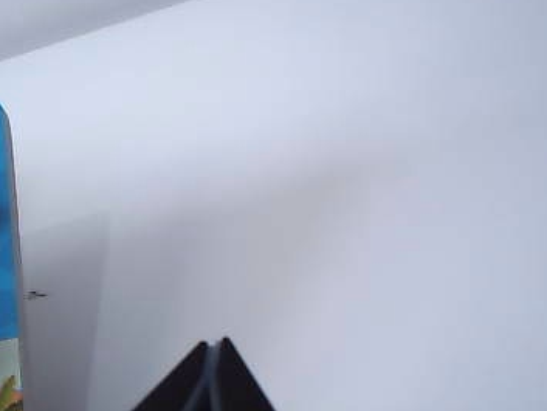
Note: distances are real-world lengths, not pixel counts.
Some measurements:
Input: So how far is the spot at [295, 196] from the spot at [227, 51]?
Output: 6.3 in
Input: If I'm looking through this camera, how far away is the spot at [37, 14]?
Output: It's about 20.4 in away.
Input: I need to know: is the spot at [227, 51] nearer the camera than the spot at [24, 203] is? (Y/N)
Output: N
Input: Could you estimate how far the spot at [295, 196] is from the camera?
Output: The spot at [295, 196] sits about 11.4 in away.
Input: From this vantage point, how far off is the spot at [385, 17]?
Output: Roughly 15.6 in from the viewpoint.
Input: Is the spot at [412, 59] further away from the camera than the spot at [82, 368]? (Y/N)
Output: Y
